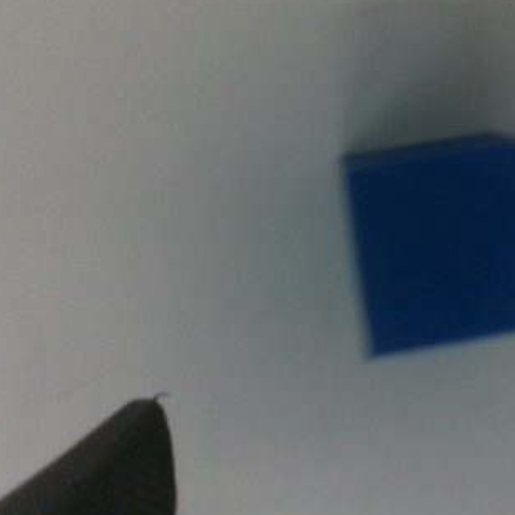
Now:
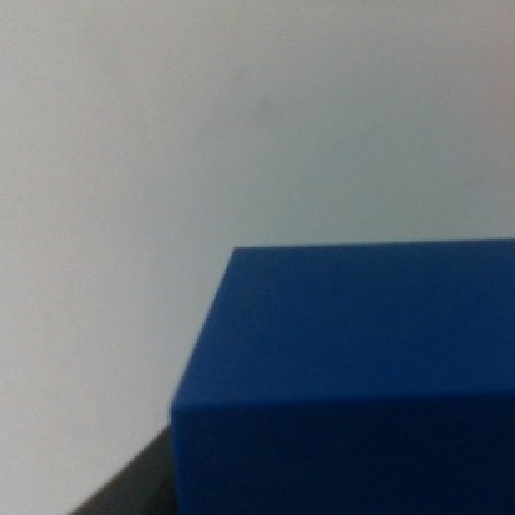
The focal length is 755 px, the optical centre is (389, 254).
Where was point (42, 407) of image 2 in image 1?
[214, 295]
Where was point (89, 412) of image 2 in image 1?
[260, 299]
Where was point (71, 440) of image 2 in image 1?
[243, 329]
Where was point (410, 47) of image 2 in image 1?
out of view
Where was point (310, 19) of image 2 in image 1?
out of view
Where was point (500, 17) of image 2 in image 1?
out of view
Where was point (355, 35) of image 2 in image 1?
out of view
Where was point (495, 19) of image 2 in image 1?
out of view
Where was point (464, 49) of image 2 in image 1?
out of view
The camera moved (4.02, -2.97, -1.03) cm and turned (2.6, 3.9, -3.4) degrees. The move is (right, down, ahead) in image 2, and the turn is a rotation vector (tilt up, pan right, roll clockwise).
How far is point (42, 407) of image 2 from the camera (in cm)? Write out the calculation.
Match in image 1: (214, 295)
Lens distortion: small
With the camera's turn undone = (214, 295) rotated by (-2.6, -3.9, 3.4) degrees = (155, 318)
Shift in x = 155 - 42 = 113 px
Pixels from centre = 155 - 389 = -234 px
Depth = (focal length * move right - pixels from centre * move ahead) / shift = (755 * 4.02 - (-234) * (-1.03)) / 113 = (3035.1 - 241.02) / 113 = 2794.08 / 113 = 24.7 cm
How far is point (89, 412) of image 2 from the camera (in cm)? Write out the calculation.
Match in image 1: (260, 299)
Lens distortion: small
With the camera's turn undone = (260, 299) rotated by (-2.6, -3.9, 3.4) degrees = (202, 325)
Shift in x = 202 - 89 = 113 px
Pixels from centre = 202 - 389 = -187 px
Depth = (focal length * move right - pixels from centre * move ahead) / shift = (755 * 4.02 - (-187) * (-1.03)) / 113 = (3035.1 - 192.61) / 113 = 2842.49 / 113 = 25.2 cm
